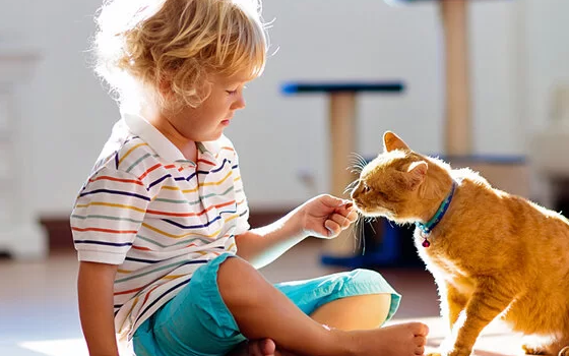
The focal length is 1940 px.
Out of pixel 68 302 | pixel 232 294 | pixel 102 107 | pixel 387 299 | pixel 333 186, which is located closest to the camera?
pixel 232 294

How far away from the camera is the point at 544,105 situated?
9.83m

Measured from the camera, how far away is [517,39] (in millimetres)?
9838

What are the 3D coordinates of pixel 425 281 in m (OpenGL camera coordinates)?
(0.43, -0.31, -5.92)

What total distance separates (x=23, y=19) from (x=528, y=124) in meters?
2.70

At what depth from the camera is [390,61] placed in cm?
953

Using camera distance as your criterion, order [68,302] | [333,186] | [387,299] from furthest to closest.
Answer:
1. [333,186]
2. [68,302]
3. [387,299]

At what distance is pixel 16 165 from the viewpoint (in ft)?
26.0

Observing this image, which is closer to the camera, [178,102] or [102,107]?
[178,102]

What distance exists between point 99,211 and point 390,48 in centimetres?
664

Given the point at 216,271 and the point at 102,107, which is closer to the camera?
the point at 216,271

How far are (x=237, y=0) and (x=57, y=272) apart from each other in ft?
12.3

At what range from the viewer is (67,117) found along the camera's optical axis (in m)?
8.74

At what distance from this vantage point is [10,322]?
4.63 meters

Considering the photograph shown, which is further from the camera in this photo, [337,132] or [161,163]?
[337,132]

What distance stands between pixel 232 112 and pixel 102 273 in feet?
1.42

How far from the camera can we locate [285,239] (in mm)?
3475

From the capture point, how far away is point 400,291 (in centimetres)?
546

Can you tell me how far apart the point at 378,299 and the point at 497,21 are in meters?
6.56

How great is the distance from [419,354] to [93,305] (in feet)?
1.83

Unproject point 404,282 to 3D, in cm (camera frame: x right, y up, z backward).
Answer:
(36, -32, -588)

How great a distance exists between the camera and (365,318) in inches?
134

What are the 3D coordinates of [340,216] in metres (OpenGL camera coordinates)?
(0.10, -0.07, -3.34)
